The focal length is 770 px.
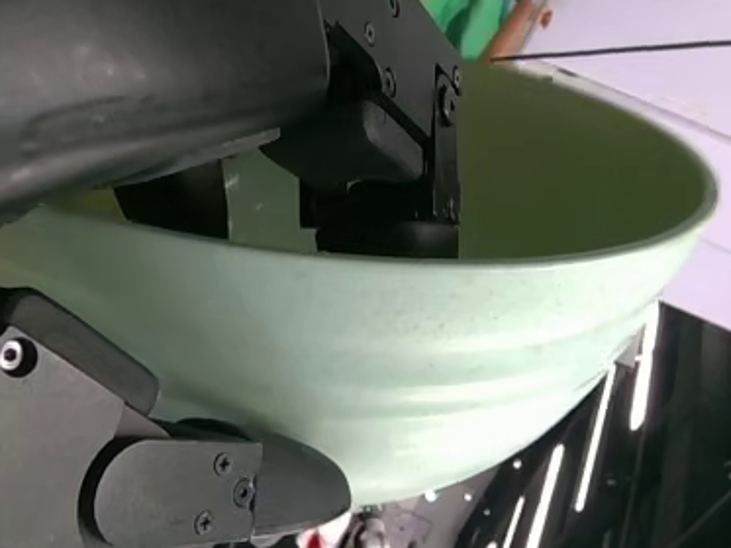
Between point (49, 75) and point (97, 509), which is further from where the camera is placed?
point (97, 509)

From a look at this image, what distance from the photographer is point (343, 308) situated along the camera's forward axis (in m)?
0.114

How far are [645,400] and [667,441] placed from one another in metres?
0.387

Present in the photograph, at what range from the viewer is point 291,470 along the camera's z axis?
0.410 feet

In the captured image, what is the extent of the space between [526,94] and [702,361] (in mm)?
5838

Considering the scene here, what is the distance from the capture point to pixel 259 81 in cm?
8.5

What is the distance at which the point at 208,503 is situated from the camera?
108mm

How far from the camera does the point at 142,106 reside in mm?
73

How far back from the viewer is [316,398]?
0.126 meters

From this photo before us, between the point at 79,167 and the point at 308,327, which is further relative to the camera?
the point at 308,327

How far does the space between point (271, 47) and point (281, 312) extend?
4.2 centimetres

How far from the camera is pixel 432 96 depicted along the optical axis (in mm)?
139

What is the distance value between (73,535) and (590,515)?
653.7 cm

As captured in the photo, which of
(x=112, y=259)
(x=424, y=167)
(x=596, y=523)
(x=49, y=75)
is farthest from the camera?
(x=596, y=523)

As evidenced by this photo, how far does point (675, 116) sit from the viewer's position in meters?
1.983

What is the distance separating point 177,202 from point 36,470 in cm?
6.2

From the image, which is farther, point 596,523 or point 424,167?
point 596,523

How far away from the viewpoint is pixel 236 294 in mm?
113

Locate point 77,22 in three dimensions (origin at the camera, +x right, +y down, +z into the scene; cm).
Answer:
(-2.5, -2.2, 6.7)

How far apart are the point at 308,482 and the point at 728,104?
2.076 m

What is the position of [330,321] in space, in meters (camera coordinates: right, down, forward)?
(-0.005, 0.007, 0.116)

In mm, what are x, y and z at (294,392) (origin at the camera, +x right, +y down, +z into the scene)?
(-12, 20, 125)

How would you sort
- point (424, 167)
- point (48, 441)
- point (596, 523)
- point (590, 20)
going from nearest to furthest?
point (48, 441) < point (424, 167) < point (590, 20) < point (596, 523)
